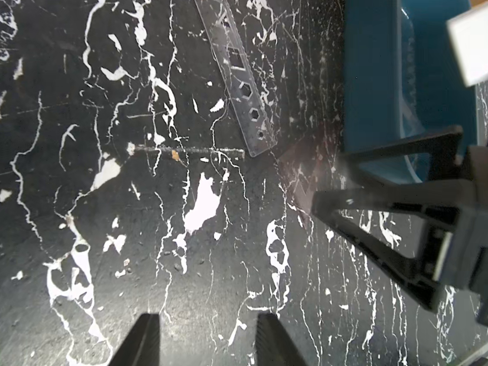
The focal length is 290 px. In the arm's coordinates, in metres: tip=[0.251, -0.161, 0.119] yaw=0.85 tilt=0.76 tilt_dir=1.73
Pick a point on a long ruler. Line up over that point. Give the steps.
Long ruler: pixel (228, 54)
Spot straight below the gripper: (122, 263)
Error right in the image ≈ 0.082 m
Error up in the image ≈ 0.149 m
Image right, in the arm's axes = (cos(yaw), sin(yaw)) = (cos(0.85), sin(0.85)) = (0.660, 0.751)
Image up, in the arm's axes = (-sin(yaw), cos(yaw)) = (-0.751, 0.660)
Move = error right × image right + error up × image up = 0.082 × (0.660, 0.751) + 0.149 × (-0.751, 0.660) = (-0.058, 0.160) m
Target = tip + move = (0.251, -0.161) + (-0.058, 0.160) = (0.193, -0.001) m
Length of the move = √((-0.058)² + 0.160²) = 0.170 m
Lined up before moving (within 0.02 m)? 0.170 ≥ 0.02, so no
